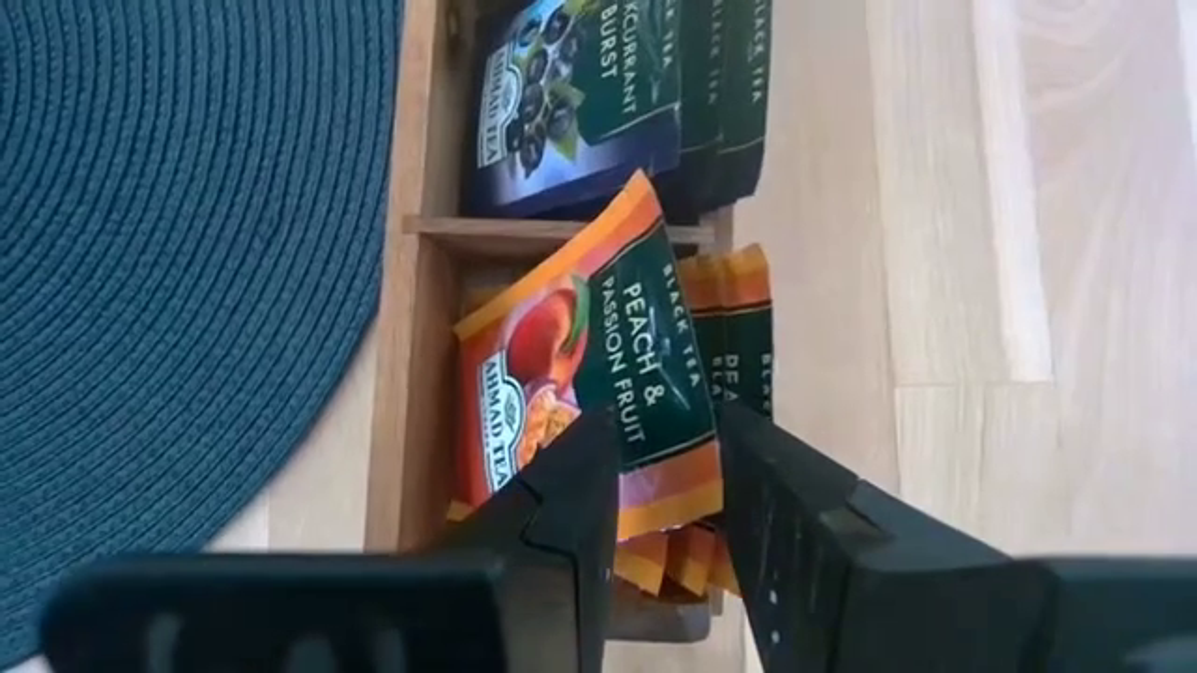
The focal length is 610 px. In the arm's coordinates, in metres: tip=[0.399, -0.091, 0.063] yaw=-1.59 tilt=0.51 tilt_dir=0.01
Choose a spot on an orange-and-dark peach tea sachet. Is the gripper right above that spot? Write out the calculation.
Orange-and-dark peach tea sachet: at (590, 356)
Where the gripper would land: (655, 436)
Error right in the picture ≈ -0.012 m
Error up in the picture ≈ 0.016 m
Picture right, in the arm's axes = (cos(yaw), sin(yaw)) = (cos(-1.59), sin(-1.59)) = (-0.019, -1.000)
Picture up, in the arm's axes = (-sin(yaw), cos(yaw)) = (1.000, -0.019)
Move = error right × picture right + error up × picture up = -0.012 × (-0.019, -1.000) + 0.016 × (1.000, -0.019) = (0.016, 0.012) m
Target = tip + move = (0.399, -0.091) + (0.016, 0.012) = (0.415, -0.079) m
Length of the move = √(0.016² + 0.012²) = 0.02000 m
Lined up (within 0.02 m)? 0.02000 ≥ 0.02, so no
